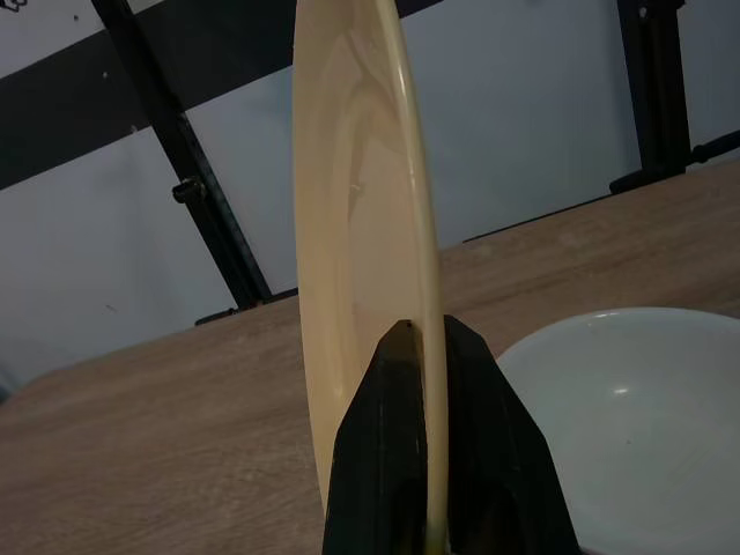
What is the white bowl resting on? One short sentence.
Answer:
The white bowl is on a wood-grain table.
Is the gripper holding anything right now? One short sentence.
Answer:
Yes, it's gripping a yellowish plate by its rim.
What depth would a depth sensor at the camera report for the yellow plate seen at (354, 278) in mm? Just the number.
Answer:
181
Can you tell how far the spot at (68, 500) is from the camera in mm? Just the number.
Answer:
362
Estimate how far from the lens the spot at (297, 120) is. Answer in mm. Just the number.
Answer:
192
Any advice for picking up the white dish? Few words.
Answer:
Pinch the rim gently, keep it level.
